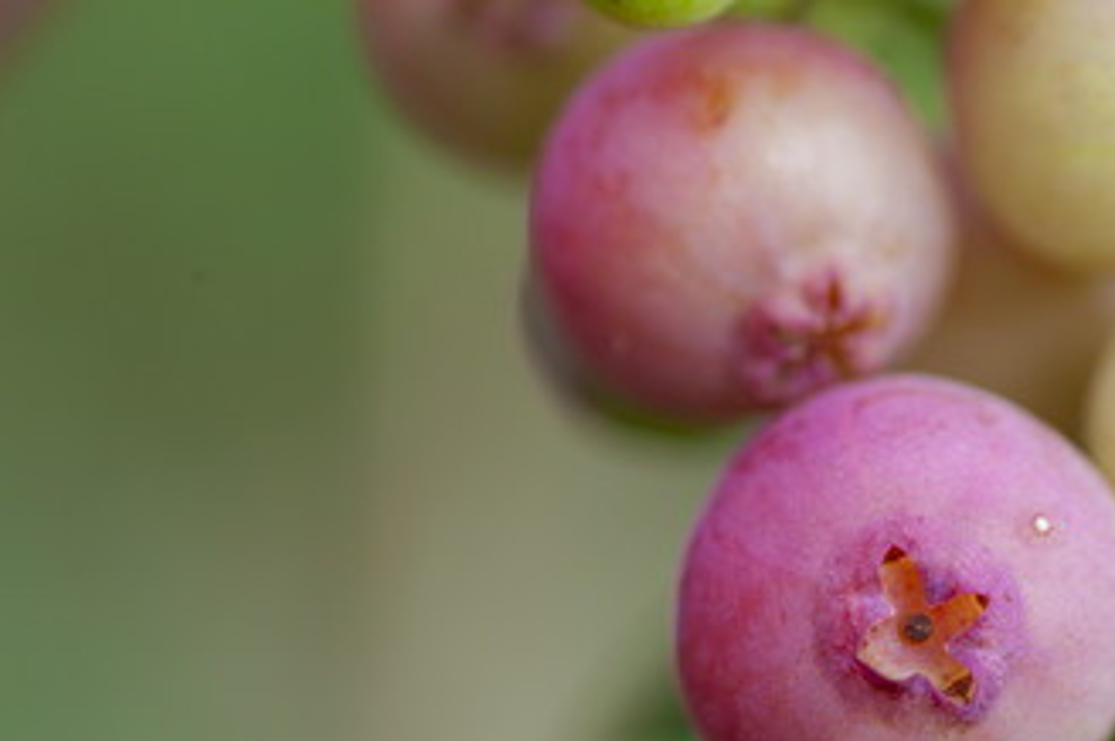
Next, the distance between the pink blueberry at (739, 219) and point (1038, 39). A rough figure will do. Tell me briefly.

Best guess: 1 centimeter.

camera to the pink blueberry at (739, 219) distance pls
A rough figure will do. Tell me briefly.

Roughly 10 centimeters.

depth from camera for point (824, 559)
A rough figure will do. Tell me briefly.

Roughly 9 centimeters from the viewpoint.

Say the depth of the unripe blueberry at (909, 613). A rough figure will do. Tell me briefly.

Maybe 9 centimeters.

